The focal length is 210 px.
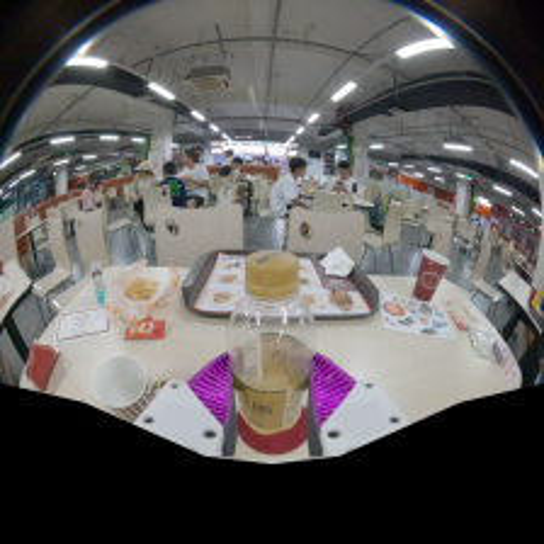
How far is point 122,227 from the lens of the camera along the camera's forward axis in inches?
78.08

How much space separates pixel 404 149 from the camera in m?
5.970

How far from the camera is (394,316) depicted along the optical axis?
40.4 centimetres

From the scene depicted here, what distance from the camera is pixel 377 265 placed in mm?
2576

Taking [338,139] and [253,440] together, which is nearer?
[253,440]

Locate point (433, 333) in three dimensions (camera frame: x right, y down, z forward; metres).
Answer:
(0.348, 0.137, 0.344)

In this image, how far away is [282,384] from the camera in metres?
0.100

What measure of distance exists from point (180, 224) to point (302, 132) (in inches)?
299.02

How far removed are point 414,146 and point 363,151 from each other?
7.531ft

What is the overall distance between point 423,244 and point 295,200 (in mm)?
3506

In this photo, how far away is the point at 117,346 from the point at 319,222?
741 mm

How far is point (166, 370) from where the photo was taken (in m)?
0.256

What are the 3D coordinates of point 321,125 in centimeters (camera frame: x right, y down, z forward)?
(174.0, -523.8, 615.0)

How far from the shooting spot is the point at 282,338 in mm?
93

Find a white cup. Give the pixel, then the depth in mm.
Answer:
(120, 380), 191 mm

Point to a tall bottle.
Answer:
(273,360)

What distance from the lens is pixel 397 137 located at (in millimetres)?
5237

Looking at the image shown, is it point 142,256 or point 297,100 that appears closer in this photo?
point 142,256

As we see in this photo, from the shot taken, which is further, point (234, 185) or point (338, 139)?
point (338, 139)
